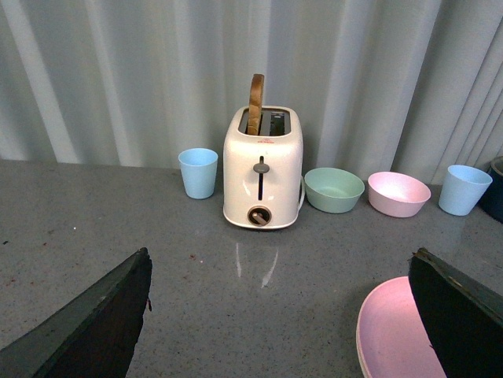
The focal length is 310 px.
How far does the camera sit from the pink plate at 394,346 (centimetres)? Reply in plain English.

From the lens, the pink plate at 394,346 is about 37.1 cm away.

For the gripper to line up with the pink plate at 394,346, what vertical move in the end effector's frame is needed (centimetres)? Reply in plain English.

Viewed through the wrist-mounted camera, the pink plate at 394,346 is displaced vertically from the gripper's boresight by 27.5 cm down.

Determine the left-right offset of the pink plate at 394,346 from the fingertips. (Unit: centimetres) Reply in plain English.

Lining my fingers up with the pink plate at 394,346 takes a sideways move of 16.2 cm to the right.

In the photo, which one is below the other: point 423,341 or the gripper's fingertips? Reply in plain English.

Point 423,341 appears below the gripper's fingertips in the photo.

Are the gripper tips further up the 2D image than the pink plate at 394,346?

Yes.

